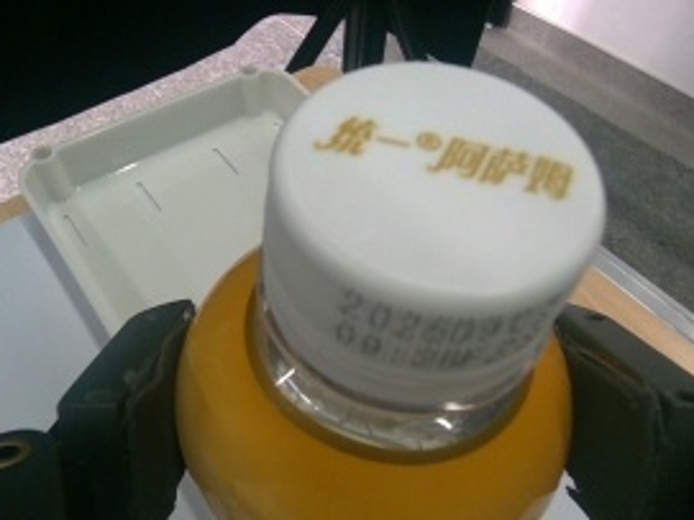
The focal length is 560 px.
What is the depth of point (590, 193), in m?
0.056
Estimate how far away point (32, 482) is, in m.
0.061
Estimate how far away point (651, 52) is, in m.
1.396
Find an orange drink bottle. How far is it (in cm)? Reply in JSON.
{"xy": [377, 500], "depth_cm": 6.9}
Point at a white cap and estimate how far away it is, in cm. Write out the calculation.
Pixel: (434, 165)
Opposite edges: (267, 220), (591, 254)
Size in pixels = √((591 - 267)² + (254 - 220)²) = 326 px
Physical size ≈ 3.1 cm
Depth = focal length · physical size / size in pixels = 560 · 3.1 / 326 = 5.3 cm
